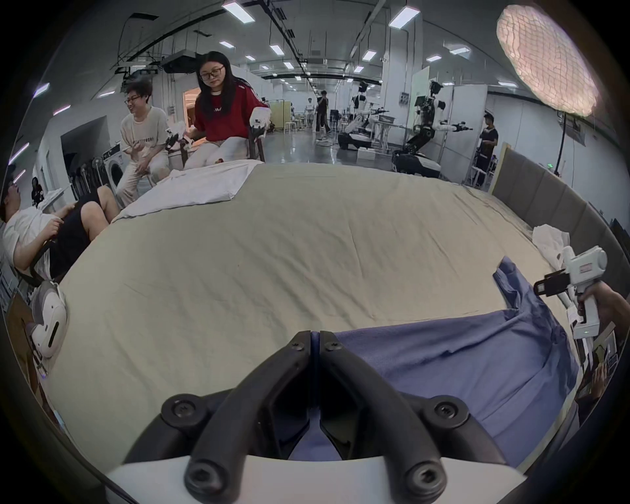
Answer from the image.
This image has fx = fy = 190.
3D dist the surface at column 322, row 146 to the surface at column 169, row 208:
395 cm
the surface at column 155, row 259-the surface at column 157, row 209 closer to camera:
The surface at column 155, row 259
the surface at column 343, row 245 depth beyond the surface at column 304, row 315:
12 cm
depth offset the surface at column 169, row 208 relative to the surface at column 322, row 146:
-322 cm
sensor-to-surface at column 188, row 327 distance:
21 cm
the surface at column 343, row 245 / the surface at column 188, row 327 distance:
30 cm
